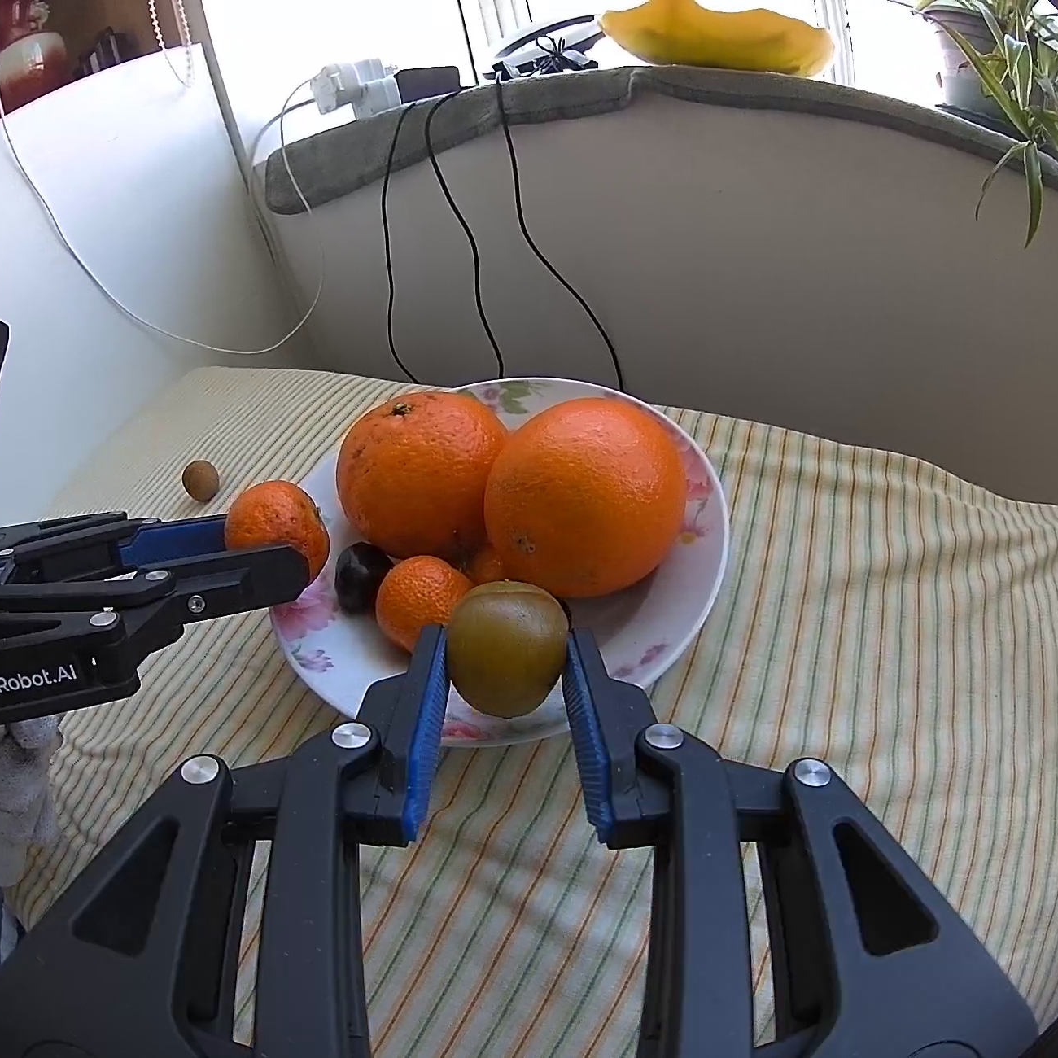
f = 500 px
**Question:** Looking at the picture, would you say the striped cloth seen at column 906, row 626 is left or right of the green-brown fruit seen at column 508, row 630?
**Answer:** right

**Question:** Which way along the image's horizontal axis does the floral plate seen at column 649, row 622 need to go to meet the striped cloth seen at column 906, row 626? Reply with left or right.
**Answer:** right

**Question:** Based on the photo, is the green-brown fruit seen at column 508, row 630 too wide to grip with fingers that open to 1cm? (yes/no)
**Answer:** yes

